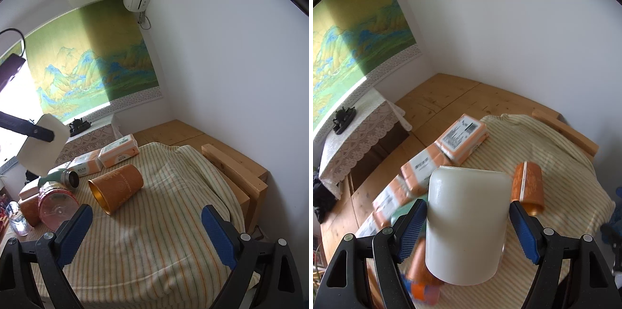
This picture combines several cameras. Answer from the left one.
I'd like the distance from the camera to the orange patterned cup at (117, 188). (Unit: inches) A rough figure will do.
9
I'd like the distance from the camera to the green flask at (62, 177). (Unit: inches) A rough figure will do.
12
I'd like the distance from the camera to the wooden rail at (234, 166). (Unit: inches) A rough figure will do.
12
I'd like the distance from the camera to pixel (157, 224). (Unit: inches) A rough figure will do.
8
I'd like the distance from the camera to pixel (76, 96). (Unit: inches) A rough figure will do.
57
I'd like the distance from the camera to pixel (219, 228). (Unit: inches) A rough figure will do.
3
